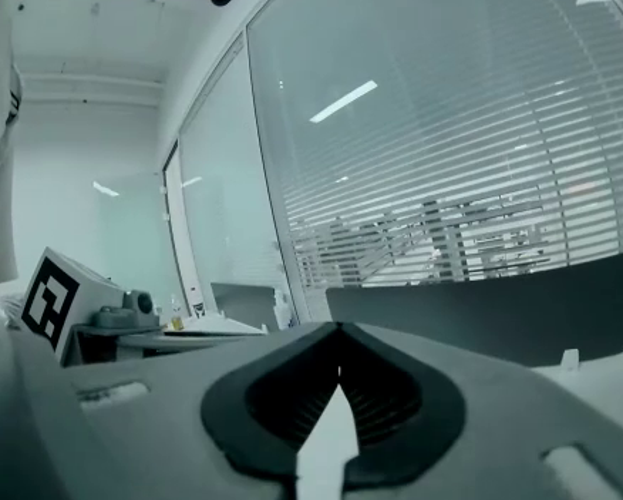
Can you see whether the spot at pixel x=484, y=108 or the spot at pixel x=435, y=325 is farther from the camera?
spot at pixel x=435, y=325
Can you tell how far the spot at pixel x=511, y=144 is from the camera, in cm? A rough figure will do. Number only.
30
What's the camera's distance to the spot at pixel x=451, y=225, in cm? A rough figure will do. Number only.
43
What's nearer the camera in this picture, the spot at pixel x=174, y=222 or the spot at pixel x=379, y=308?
spot at pixel x=379, y=308
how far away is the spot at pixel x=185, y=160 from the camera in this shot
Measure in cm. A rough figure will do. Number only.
155
